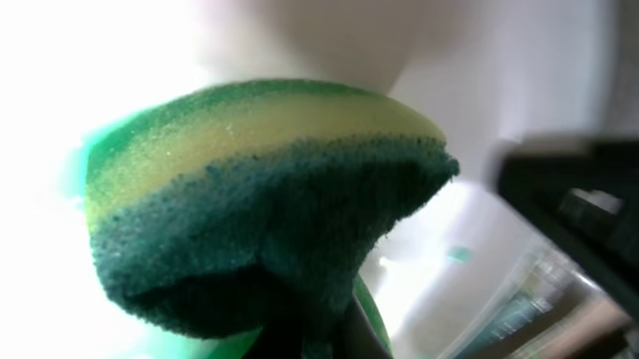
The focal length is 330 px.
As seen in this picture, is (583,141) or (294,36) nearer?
(294,36)

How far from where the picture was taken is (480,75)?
3.72 inches

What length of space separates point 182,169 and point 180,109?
0.012m

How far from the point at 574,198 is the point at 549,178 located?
1.3cm

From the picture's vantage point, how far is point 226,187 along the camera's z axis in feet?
0.216

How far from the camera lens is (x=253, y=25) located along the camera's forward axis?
0.203 ft

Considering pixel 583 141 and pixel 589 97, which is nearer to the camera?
pixel 583 141

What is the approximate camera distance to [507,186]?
0.108 meters

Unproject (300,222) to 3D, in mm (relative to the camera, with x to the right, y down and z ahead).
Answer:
(-4, 9, 69)

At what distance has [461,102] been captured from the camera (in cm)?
9.6

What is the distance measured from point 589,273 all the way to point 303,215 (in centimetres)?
9.1

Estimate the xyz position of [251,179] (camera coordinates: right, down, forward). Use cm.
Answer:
(-1.4, 0.0, 6.6)

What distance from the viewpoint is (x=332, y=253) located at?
73mm

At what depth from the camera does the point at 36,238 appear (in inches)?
2.51

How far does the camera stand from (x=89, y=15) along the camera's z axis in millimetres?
53

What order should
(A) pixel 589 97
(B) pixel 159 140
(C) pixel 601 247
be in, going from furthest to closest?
1. (A) pixel 589 97
2. (C) pixel 601 247
3. (B) pixel 159 140

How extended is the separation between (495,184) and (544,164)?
0.058 feet
